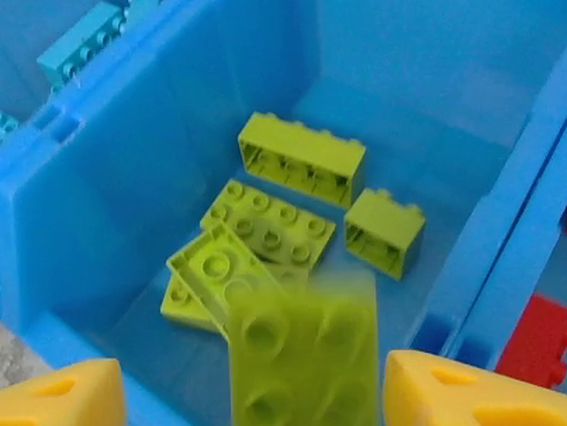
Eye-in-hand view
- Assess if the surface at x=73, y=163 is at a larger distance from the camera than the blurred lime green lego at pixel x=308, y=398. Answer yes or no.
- Yes.
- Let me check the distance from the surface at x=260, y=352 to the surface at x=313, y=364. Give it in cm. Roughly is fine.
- Around 1cm.
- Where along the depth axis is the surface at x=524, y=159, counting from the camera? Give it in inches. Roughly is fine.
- Around 7in.
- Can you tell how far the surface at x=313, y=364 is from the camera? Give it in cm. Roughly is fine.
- Around 10cm.
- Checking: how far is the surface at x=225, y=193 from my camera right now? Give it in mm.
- Around 289mm.
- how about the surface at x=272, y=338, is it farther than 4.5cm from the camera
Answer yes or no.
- Yes.
